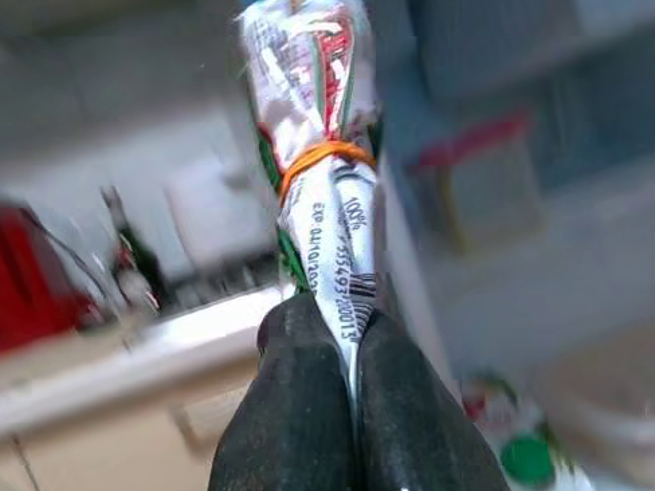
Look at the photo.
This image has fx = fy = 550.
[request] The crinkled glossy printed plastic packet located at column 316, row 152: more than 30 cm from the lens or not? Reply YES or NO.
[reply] NO
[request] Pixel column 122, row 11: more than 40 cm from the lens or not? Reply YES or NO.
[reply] YES
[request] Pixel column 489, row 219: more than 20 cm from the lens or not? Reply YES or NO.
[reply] YES
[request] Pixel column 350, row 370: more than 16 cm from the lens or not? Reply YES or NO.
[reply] NO
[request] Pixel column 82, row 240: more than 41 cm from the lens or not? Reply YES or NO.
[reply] YES
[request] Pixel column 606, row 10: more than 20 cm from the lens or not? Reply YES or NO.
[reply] YES
